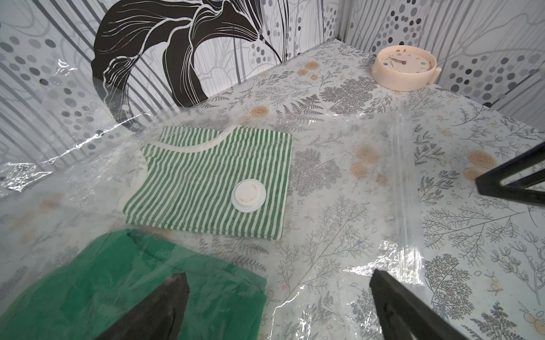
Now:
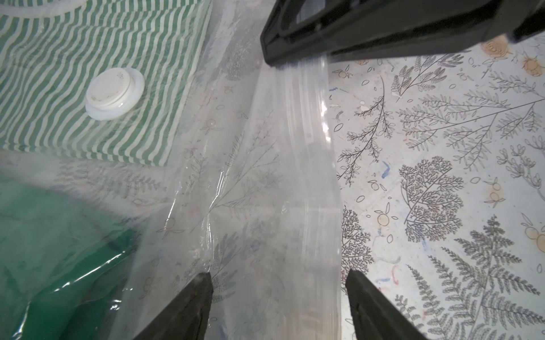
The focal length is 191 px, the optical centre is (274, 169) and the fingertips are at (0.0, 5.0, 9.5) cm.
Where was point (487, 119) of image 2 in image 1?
[478, 227]
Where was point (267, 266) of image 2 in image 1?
[338, 331]
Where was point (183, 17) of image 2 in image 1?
[283, 150]
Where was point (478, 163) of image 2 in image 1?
[477, 260]
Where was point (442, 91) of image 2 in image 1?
[442, 206]
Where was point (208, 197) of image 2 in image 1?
[293, 277]
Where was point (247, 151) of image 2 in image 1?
[315, 245]
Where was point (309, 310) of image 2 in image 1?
out of view
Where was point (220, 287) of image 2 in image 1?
out of view
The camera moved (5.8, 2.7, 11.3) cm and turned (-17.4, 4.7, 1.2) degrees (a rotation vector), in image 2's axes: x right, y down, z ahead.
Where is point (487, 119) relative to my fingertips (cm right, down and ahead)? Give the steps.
Match in image 1: (478, 227)
Lens distortion: small
With the camera's turn undone = (478, 227) rotated by (17.4, -4.7, -1.2) degrees = (441, 162)
Shift in x = 441 - 487 = -46 px
Pixels from centre = 441 - 274 = 167 px
Depth = (focal length · move right - pixels from centre · move ahead) / shift = (191 · 5.8 - 167 · 11.3) / (-46) = (1107.8 - 1887.1) / (-46) = -779.3 / (-46) = 16.9 cm
Right of the camera ≈ 19.0 cm
Down from the camera ≈ -4.2 cm
Offset = (right, down, depth) - fingertips = (19.0, -4.2, 16.9) - (0.0, 5.0, 9.5) = (19.0, -9.2, 7.4) cm
Between the fingers? no
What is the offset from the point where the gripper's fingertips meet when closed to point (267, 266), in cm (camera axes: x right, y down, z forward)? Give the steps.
Match in image 1: (338, 331)
Lens distortion: small
With the camera's turn undone = (338, 331) rotated by (17.4, -4.7, -1.2) degrees = (314, 247)
Shift in x = 314 - 267 = 47 px
Pixels from centre = 314 - 274 = 40 px
Depth = (focal length · move right - pixels from centre · move ahead) / shift = (191 · 5.8 - 40 · 11.3) / 47 = (1107.8 - 452) / 47 = 655.8 / 47 = 14.0 cm
Right of the camera ≈ -0.5 cm
Down from the camera ≈ 6.7 cm
Offset = (right, down, depth) - fingertips = (-0.5, 6.7, 14.0) - (0.0, 5.0, 9.5) = (-0.5, 1.7, 4.5) cm
Between the fingers? no
